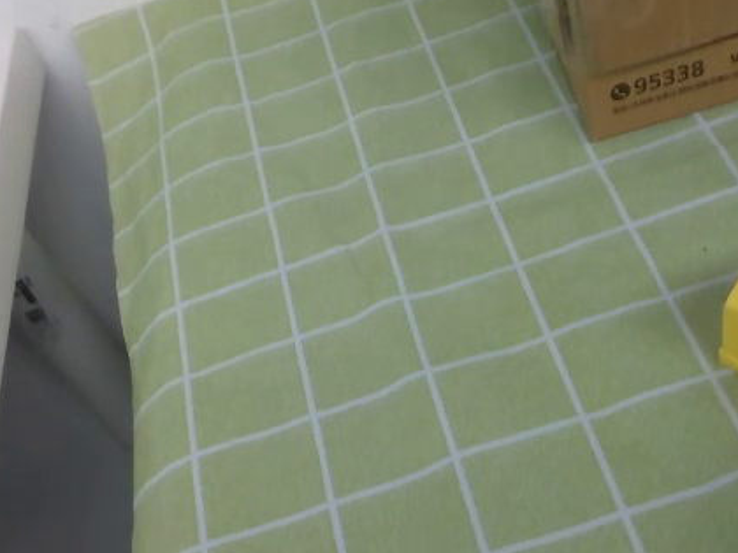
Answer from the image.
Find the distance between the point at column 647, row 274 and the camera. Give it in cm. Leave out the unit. 41.1
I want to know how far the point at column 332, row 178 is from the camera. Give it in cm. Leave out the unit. 48.8
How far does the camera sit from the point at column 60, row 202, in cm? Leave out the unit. 70.7
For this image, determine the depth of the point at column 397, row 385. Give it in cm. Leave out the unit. 40.5
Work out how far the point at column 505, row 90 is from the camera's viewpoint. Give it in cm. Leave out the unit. 50.0
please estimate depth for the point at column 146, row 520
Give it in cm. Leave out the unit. 40.1
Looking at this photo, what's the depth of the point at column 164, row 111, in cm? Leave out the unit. 55.5
